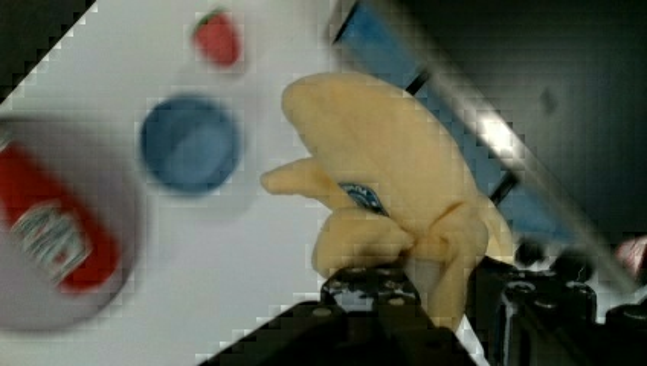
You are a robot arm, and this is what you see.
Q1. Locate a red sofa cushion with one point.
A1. I'd need a view that shows the red sofa cushion, and this one doesn't.

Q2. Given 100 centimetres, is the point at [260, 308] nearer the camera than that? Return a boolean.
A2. True

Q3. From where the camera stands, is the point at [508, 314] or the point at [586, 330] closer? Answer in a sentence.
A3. Between the point at [508, 314] and the point at [586, 330], the one more in the foreground is the point at [586, 330].

